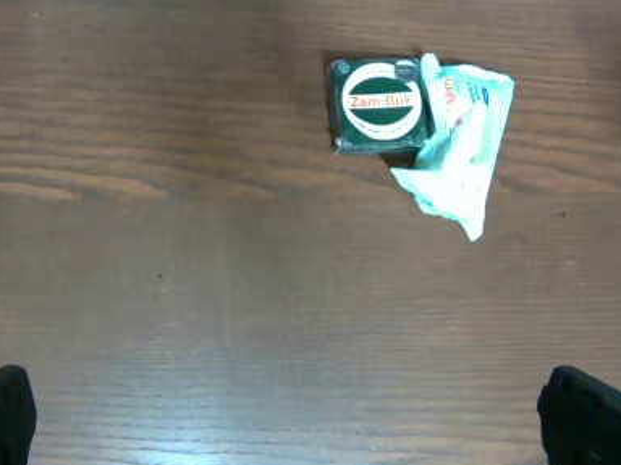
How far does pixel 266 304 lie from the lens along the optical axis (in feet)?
1.178

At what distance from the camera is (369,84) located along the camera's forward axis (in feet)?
1.188

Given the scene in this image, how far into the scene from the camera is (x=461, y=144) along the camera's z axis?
0.353 meters

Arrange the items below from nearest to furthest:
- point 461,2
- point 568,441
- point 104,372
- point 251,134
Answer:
point 568,441, point 104,372, point 251,134, point 461,2

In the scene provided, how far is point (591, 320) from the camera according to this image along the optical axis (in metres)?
0.392

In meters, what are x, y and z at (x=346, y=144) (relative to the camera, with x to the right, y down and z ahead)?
(0.024, -0.060, 0.358)

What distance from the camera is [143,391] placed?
1.116 ft

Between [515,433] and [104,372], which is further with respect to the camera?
[515,433]

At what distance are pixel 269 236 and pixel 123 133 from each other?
0.410 ft

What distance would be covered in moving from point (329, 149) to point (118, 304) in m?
0.180

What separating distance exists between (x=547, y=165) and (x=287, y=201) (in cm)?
19.9

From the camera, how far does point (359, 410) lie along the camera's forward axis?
0.360m

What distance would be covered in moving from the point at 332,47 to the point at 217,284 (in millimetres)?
194

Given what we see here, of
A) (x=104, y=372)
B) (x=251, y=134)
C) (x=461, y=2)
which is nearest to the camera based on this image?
(x=104, y=372)

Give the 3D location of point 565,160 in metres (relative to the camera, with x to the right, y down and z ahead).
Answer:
(0.192, -0.055, 0.405)

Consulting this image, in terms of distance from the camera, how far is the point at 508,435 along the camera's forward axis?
0.373 metres

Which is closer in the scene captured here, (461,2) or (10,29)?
(10,29)

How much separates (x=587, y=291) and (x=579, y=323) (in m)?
0.025

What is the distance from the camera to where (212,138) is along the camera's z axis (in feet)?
1.204

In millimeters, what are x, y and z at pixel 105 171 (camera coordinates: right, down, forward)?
(-141, -42, 353)

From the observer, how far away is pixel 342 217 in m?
0.374

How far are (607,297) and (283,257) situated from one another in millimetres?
240

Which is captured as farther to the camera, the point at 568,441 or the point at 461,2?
the point at 461,2
